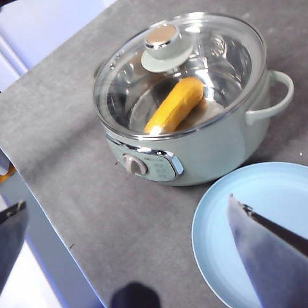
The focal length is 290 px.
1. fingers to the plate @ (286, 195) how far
12.5in from the fingertips.
